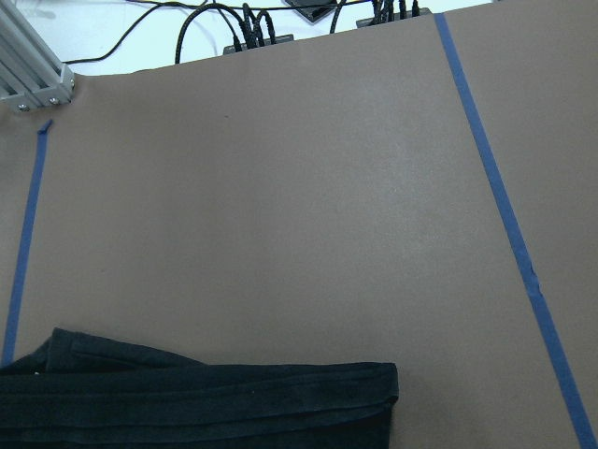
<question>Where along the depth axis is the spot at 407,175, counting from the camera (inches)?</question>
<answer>14.0 in, roughly.</answer>
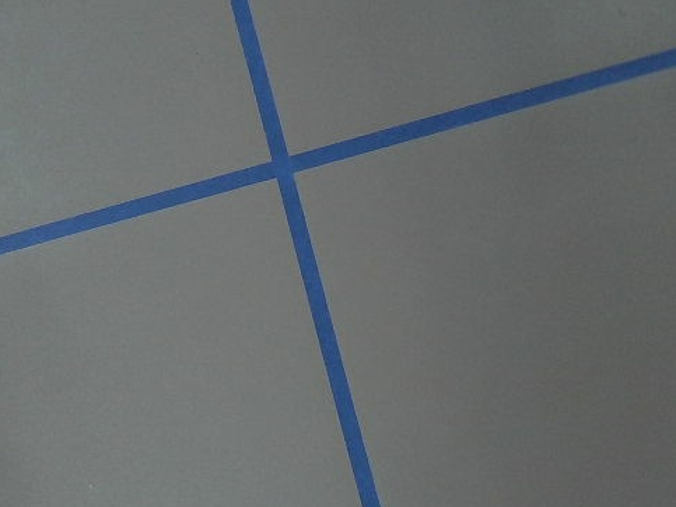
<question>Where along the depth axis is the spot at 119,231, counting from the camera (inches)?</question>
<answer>15.0 in, roughly.</answer>
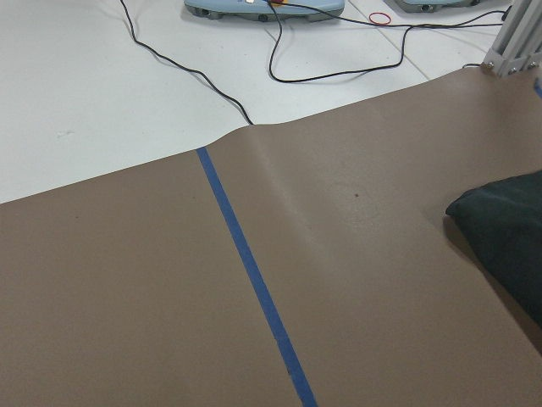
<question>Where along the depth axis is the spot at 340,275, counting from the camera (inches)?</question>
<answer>13.0 in, roughly.</answer>
